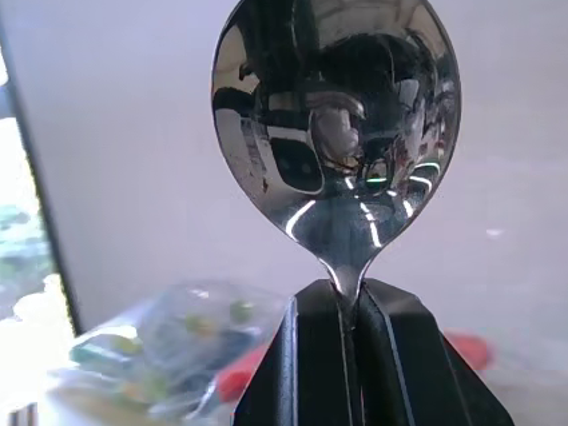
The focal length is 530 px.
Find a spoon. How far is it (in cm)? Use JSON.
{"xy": [336, 76], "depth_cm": 9.8}
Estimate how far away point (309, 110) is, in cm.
10.0
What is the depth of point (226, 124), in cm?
10.7
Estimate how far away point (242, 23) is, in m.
0.100
